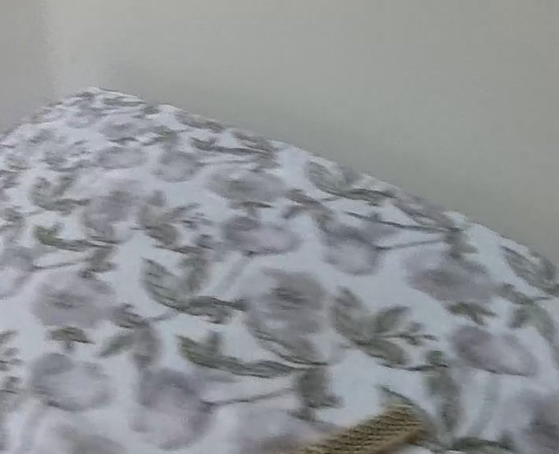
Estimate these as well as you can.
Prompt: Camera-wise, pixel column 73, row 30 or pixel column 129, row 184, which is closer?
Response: pixel column 129, row 184

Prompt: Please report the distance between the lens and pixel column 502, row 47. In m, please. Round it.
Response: 0.38

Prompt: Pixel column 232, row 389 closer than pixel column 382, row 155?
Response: Yes.

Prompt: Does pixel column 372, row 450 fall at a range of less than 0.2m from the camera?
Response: No.

